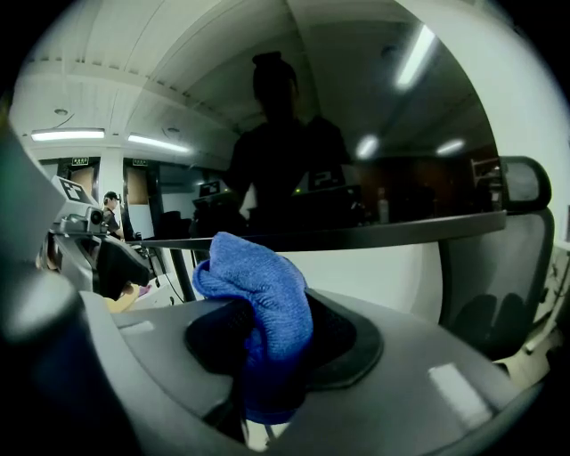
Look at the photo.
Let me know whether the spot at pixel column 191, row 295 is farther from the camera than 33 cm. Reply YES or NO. YES
